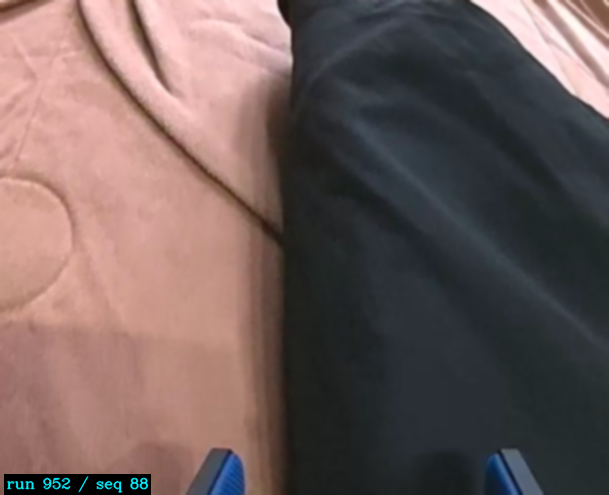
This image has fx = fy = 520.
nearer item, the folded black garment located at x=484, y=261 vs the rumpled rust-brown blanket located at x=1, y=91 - The folded black garment.
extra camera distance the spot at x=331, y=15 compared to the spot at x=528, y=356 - 0.066 m.
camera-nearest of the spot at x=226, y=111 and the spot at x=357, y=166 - The spot at x=357, y=166.
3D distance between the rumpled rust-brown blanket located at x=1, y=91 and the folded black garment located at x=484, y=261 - 0.199 m.
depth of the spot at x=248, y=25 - 0.265 m.
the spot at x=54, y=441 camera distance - 0.134 m.
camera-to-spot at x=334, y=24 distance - 0.203 m.
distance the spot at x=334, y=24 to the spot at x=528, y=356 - 0.149 m.
